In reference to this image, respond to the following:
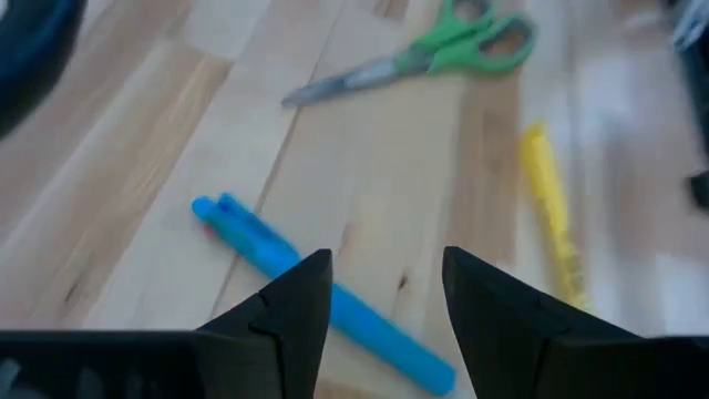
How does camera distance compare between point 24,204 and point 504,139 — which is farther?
point 504,139

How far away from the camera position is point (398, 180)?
0.193 meters

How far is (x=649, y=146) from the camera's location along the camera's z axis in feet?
0.803

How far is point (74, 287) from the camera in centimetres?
14.2

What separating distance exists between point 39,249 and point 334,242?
122 mm

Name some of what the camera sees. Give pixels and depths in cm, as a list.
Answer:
- blue pen [357,320]: 14.8 cm

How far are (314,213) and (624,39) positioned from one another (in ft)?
1.016

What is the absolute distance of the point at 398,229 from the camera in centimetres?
18.1

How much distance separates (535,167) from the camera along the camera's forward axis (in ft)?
0.687

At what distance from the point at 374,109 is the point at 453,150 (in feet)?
0.171

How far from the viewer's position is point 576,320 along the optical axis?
0.062 m

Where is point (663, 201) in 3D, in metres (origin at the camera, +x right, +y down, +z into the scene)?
(0.194, -0.001, 0.225)

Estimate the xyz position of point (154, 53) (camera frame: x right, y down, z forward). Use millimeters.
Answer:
(-114, -84, 199)

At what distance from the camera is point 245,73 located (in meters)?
0.205

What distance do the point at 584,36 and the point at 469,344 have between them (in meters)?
0.309

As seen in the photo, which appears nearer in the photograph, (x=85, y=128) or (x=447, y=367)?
(x=447, y=367)

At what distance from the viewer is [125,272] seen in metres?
0.148

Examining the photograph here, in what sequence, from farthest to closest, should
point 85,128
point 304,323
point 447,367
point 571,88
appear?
point 571,88, point 85,128, point 447,367, point 304,323
